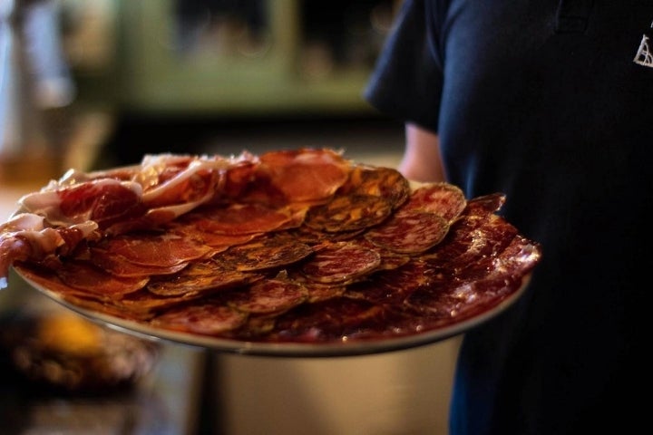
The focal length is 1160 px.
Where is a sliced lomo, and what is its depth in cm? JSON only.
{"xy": [201, 280], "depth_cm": 69.3}
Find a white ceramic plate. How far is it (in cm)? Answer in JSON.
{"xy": [287, 348], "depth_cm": 61.7}
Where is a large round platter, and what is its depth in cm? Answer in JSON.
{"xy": [272, 255], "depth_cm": 72.5}
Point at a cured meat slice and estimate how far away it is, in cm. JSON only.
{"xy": [86, 202], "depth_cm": 75.7}
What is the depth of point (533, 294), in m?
0.836
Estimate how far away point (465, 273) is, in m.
0.699
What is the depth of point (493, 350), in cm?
86.2
